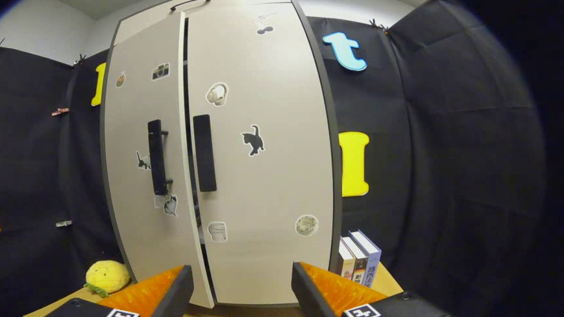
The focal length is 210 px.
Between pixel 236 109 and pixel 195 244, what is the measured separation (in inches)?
11.43

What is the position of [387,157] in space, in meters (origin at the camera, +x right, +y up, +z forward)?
(0.508, 0.014, 0.892)

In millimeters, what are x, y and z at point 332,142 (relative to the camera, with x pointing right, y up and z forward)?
(94, 34, 371)

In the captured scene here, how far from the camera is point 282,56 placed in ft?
1.179

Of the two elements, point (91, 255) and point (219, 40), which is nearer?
point (219, 40)

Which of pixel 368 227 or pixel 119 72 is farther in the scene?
pixel 368 227

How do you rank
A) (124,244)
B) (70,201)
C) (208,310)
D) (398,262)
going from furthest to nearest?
1. (398,262)
2. (70,201)
3. (208,310)
4. (124,244)

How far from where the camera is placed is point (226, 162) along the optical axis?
346 millimetres

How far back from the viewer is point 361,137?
87.8 cm

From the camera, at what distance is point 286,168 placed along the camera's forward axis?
357 mm

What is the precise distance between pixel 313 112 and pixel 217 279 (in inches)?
16.85

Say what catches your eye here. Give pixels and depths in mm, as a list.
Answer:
- yellow plush toy [107, 277]: 388 mm

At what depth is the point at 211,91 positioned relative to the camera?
0.344m

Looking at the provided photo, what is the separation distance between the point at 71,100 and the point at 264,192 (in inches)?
45.15

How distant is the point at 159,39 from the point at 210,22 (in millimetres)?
125

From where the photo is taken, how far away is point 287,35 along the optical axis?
362 millimetres

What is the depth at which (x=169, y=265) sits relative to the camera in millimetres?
339

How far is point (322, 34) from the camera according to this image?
0.905 metres
